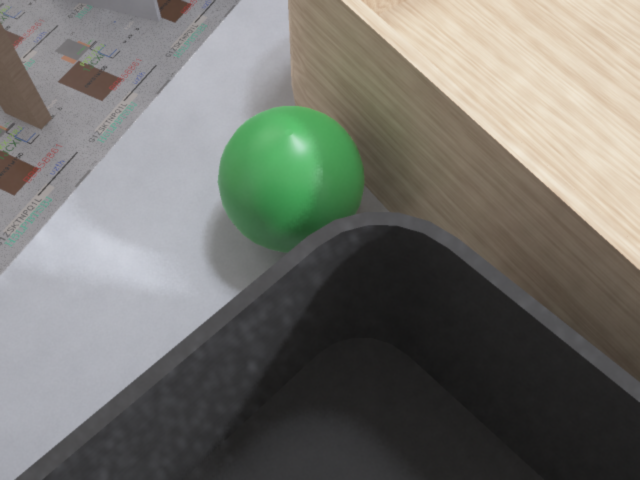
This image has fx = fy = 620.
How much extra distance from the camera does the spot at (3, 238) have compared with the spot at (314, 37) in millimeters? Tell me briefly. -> Looks like 1015 mm.
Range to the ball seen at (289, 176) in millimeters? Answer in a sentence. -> I'd say 215 mm.
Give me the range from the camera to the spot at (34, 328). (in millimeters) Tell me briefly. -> Estimated at 242 mm.
